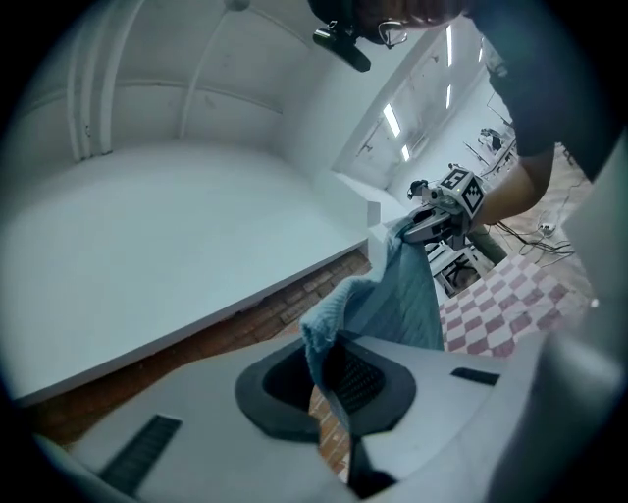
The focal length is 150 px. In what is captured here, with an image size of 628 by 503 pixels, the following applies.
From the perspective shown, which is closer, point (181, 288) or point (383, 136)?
point (181, 288)

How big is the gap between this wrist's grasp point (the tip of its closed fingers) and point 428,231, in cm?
24.5

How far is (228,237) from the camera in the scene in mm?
518

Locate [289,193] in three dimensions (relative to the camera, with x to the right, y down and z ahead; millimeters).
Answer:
(-199, -457, 1038)

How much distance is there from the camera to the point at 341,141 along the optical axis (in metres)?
1.16

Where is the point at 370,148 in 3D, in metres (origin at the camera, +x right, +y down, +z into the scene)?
(1.210, -2.394, 2.817)

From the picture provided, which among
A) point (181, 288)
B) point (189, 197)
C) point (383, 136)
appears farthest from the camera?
point (383, 136)

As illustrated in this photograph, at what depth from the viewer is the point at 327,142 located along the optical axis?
123.0 cm

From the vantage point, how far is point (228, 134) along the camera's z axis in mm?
1179

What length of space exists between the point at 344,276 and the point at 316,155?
1.23 metres

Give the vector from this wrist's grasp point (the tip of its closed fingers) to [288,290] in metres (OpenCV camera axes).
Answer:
(-0.136, 0.111, 0.555)

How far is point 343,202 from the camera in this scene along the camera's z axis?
3.971ft

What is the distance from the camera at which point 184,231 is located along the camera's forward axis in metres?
0.43

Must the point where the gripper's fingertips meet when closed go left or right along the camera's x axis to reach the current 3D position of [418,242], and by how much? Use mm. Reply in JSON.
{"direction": "right", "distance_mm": 187}

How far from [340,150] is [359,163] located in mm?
2419

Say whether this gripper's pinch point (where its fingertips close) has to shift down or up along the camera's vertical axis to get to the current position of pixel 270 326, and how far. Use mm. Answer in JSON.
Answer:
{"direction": "down", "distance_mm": 221}

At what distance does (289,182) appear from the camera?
46.56 inches

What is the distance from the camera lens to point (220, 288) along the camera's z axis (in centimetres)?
38.7

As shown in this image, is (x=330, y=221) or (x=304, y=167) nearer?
(x=330, y=221)

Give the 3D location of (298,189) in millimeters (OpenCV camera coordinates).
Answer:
(-150, -548, 1169)

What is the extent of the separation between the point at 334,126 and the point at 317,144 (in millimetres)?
246

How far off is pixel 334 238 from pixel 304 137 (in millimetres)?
1256

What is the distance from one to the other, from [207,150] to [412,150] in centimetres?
599.4

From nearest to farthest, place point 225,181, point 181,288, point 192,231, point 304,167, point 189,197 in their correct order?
1. point 181,288
2. point 192,231
3. point 189,197
4. point 225,181
5. point 304,167

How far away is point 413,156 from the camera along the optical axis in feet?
13.48

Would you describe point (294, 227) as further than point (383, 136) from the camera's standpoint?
No

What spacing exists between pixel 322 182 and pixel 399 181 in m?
4.98
